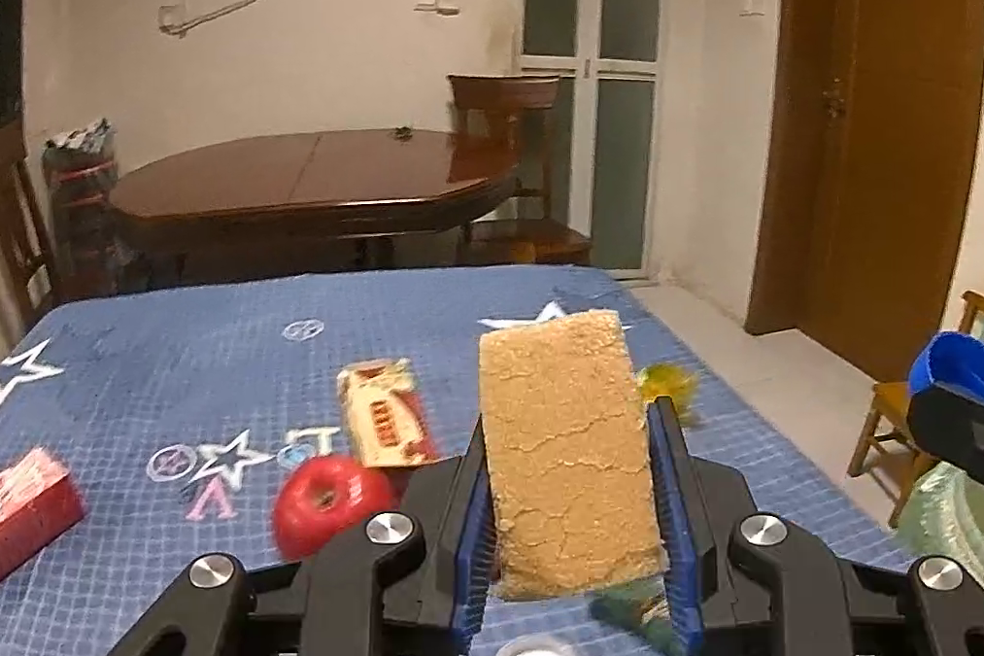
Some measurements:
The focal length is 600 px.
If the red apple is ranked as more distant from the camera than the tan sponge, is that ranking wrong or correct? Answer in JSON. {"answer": "correct"}
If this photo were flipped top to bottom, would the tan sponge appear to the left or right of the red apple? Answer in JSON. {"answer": "right"}
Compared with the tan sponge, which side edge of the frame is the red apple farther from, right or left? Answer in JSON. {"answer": "right"}
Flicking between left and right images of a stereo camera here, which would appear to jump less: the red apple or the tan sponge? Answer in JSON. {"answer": "the red apple"}
